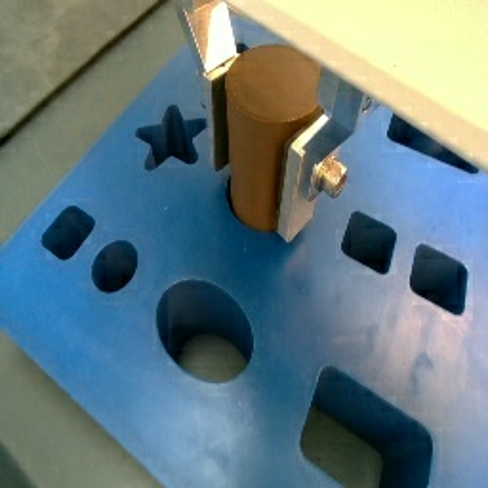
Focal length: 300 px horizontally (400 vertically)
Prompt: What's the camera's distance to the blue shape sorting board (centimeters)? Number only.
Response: 13.2

